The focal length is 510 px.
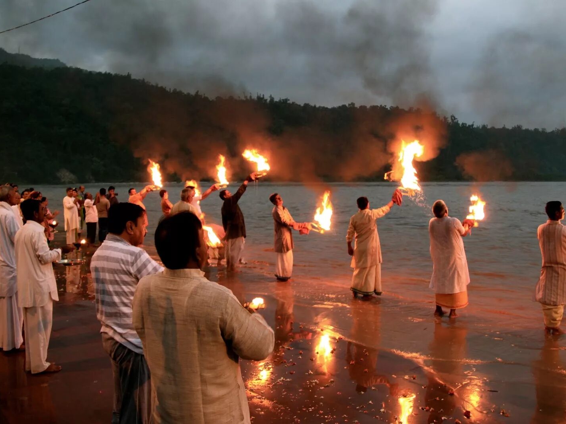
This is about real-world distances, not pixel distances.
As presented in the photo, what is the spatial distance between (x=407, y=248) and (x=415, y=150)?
461 inches

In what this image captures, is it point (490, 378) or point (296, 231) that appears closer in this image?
point (490, 378)

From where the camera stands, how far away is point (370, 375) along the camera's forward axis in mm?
5733

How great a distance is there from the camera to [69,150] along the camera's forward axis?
54.9m

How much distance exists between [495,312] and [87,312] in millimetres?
7383

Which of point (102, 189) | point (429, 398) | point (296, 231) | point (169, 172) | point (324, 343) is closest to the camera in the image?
point (429, 398)

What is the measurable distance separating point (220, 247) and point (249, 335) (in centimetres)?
1241

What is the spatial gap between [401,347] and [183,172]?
1291 inches

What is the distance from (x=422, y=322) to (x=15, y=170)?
197 ft

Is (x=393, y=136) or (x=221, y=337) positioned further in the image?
(x=393, y=136)

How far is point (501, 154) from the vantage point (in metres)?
29.4

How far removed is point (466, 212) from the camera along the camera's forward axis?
4257 cm

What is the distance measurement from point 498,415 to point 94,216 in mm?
15708

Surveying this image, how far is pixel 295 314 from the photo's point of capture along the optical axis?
867 cm

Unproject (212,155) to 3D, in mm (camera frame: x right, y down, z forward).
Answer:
(-4527, -3670, 32773)

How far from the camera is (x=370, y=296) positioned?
33.2 feet

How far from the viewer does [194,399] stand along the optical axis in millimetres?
2353

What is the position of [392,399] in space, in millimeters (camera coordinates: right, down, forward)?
(1102, 1882, 5048)

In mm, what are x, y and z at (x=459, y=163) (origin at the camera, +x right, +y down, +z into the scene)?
(9654, -2664, 27426)

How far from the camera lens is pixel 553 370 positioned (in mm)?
6164

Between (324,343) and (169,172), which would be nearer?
(324,343)

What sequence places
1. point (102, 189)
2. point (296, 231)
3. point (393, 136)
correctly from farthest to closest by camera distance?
point (296, 231)
point (393, 136)
point (102, 189)

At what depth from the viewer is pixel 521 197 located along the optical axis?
2618 inches
